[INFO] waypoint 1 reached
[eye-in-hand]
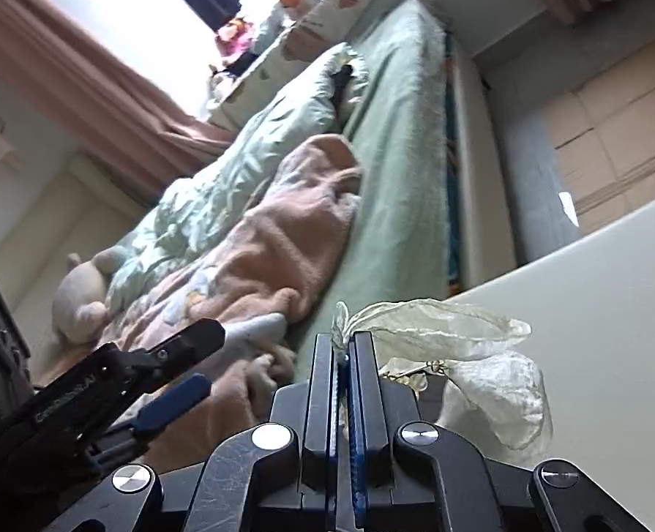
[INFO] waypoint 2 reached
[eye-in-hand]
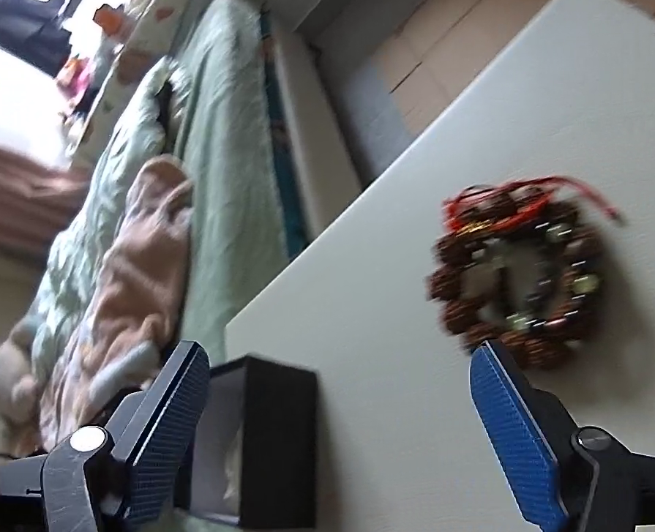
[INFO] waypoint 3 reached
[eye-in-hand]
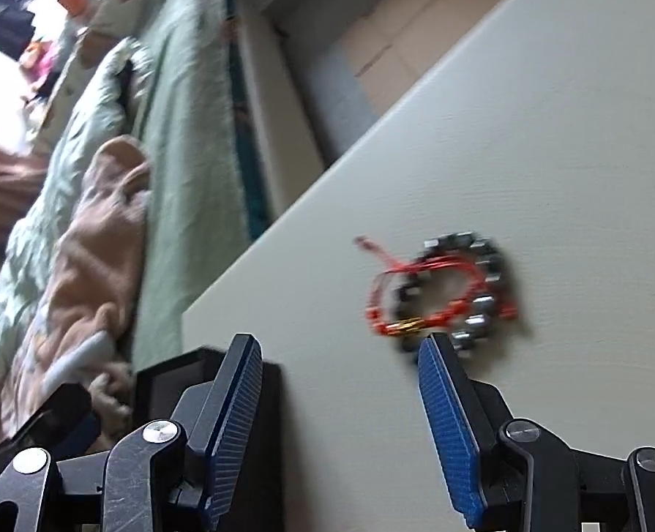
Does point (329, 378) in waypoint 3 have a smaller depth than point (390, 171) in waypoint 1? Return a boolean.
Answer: true
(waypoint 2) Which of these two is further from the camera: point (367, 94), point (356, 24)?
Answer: point (356, 24)
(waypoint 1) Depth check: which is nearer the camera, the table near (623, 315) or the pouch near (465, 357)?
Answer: the pouch
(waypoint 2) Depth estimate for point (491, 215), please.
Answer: roughly 0.206 metres
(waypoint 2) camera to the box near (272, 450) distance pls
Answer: roughly 0.264 metres
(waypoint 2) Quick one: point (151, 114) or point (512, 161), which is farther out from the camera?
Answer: point (151, 114)
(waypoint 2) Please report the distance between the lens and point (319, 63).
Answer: roughly 1.516 metres
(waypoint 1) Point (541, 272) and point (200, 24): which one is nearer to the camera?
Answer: point (541, 272)
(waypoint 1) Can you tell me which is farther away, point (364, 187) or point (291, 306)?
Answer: point (364, 187)
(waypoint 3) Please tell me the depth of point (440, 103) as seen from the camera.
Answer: roughly 0.246 metres
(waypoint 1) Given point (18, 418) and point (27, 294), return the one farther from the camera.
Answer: point (27, 294)
